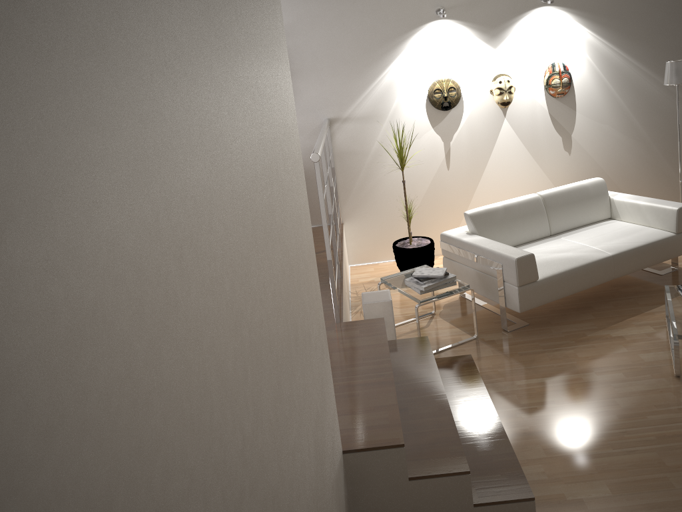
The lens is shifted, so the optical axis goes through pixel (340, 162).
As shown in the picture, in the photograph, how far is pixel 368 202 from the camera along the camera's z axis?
18.9 ft

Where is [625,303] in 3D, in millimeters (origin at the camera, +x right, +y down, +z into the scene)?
(2093, 1038, 4297)

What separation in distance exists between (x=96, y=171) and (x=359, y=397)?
2520 mm

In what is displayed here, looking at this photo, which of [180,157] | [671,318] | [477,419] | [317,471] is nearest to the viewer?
[180,157]

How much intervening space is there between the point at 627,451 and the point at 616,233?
86.6 inches

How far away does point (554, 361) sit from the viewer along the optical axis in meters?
3.64

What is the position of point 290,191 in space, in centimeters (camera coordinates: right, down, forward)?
(-14, 8, 165)

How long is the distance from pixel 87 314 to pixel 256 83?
91 cm

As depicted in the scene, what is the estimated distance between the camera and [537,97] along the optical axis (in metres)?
5.59

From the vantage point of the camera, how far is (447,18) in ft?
18.0

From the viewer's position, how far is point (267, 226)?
1186 millimetres

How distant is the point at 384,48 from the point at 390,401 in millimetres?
3613

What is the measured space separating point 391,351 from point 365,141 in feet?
8.58

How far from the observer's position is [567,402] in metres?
3.21

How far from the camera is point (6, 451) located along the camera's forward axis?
0.30 metres

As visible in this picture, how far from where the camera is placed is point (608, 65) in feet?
18.2

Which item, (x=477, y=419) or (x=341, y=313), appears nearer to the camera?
(x=477, y=419)

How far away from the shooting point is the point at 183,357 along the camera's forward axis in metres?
0.58

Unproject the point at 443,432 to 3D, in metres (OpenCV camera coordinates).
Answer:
(0.46, 1.21, 2.61)

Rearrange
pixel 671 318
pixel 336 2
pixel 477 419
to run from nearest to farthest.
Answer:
pixel 477 419, pixel 671 318, pixel 336 2

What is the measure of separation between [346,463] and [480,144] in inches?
151

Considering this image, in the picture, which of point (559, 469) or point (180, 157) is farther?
point (559, 469)

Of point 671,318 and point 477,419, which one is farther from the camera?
point 671,318
